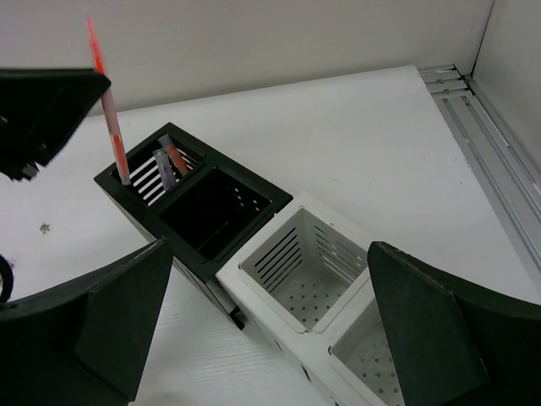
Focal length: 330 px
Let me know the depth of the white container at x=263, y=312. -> 23.8 cm
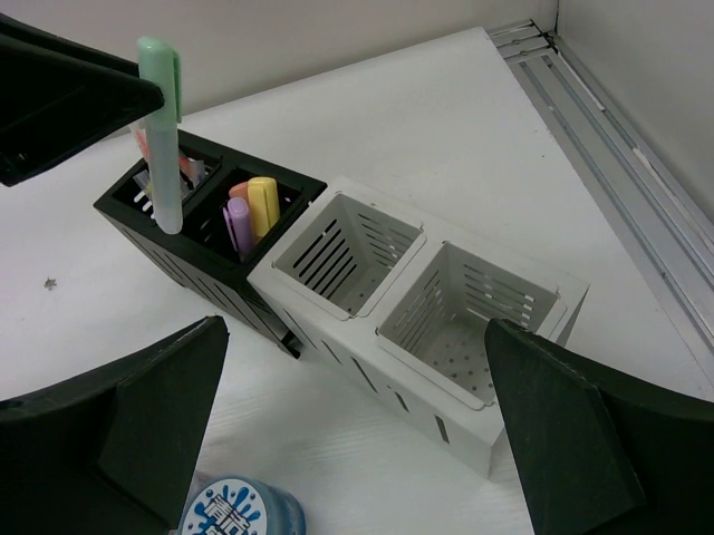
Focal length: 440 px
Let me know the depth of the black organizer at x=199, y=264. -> 31.8 cm
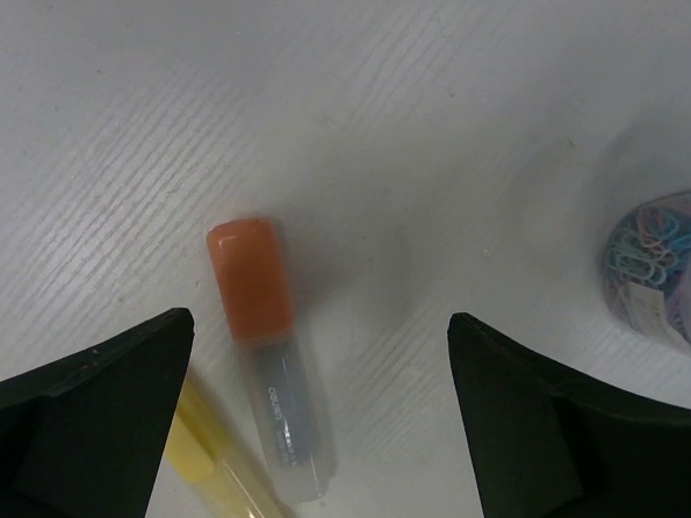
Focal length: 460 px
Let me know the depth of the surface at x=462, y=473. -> 20.0 cm
